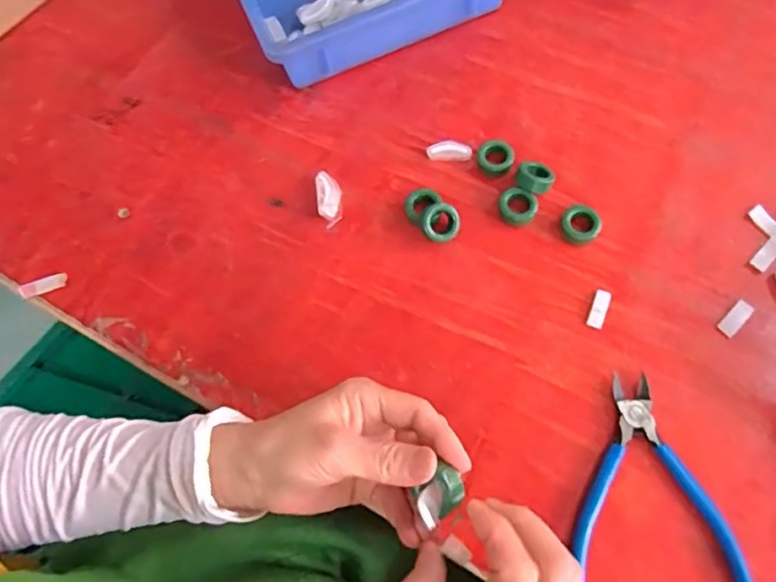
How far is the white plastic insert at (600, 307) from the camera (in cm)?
43.4
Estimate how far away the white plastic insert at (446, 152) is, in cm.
49.1
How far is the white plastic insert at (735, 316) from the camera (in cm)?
42.6
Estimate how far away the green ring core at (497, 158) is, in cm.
48.3
